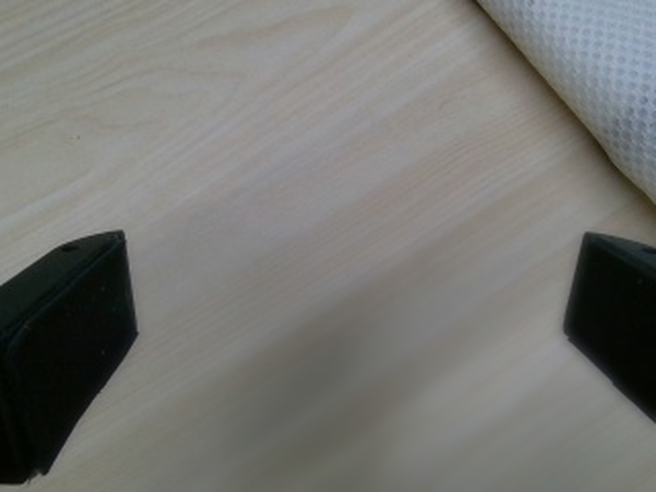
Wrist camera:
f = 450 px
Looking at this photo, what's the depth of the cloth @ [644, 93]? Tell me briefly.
Estimated at 16.3 centimeters.
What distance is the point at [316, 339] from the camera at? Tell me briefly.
16.1 centimeters.
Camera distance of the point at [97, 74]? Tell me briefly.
The camera is 18.3 centimeters from the point at [97, 74].
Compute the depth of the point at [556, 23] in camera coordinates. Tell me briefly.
About 17.5 centimeters.
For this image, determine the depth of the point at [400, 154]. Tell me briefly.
17.7 centimeters from the camera.
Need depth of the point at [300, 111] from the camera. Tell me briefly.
I'd estimate 18.1 centimeters.
